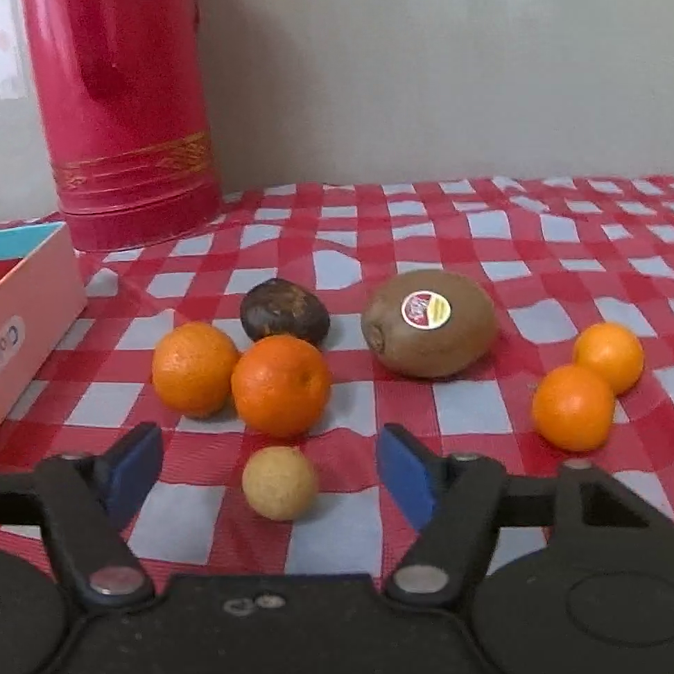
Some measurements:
If the two were slid sideways, each keeping its distance from the camera, until they overlapped in the picture, which of the small round tan fruit @ (x=278, y=476) or the dark fruit @ (x=278, y=307) would be on top? the small round tan fruit
A tray lid slides in from the camera's right side. Which is hidden first: the dark fruit @ (x=278, y=307) or the kiwi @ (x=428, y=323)? the kiwi
Lit by the same flash from equal distance, which of the kiwi or the small round tan fruit @ (x=278, y=476) would block less of the light? the small round tan fruit
Making a collage where they overlap and the real depth order is kept, which of the dark fruit @ (x=278, y=307) or the small round tan fruit @ (x=278, y=476) goes behind? the dark fruit
The left gripper takes the kiwi and the right gripper takes the small round tan fruit @ (x=278, y=476), both held across their width. Which gripper is opened further, left arm or right arm? left arm
